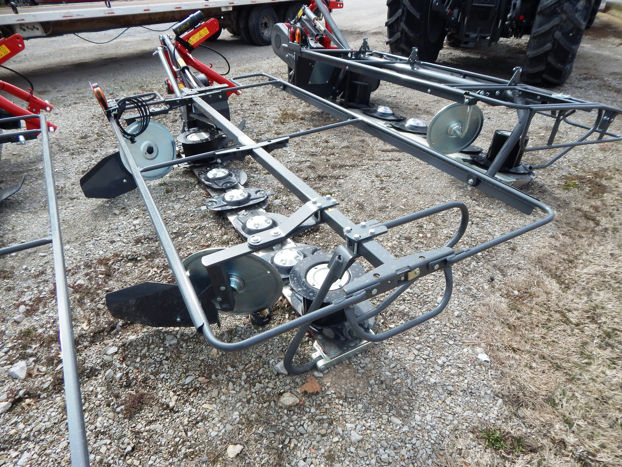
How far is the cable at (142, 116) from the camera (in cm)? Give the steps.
Opposite edges: (132, 96), (132, 143)
Actual size ≈ 30.5 cm
Size in the image = 143 − 96 = 47 px
Focal length ≈ 400 px
Depth = focal length × actual size / size in the image = 400 × 30.5 / 47 = 259.6 cm
